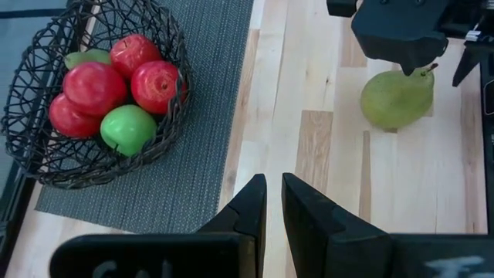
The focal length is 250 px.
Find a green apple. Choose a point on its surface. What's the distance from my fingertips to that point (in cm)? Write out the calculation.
Where the fingertips would meet: pixel (272, 185), depth: about 11.0 cm
Green apple: pixel (127, 128), depth: about 36.1 cm
Forward = object depth - fingertip depth = 36.1 - 11.0 = 25.1 cm
Right of the fingertips: about -18.7 cm
Down from the fingertips: about -3.8 cm
Total distance = sqrt(forward^2 + right^2 + down^2) = sqrt(25.1^2 + (-18.7)^2 + (-3.8)^2) = 31.5 cm
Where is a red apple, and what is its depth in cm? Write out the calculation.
Position in the image: (95, 87)
Edges: (71, 102), (118, 73)
Size in the image = sqrt((118 - 71)^2 + (102 - 73)^2) = 55 px
True size: about 7.8 cm
Depth = focal length * true size / size in the image = 250 * 7.8 / 55 = 35.5 cm
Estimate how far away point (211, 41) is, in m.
0.458
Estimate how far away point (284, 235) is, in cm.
35.2
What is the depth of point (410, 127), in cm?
34.3
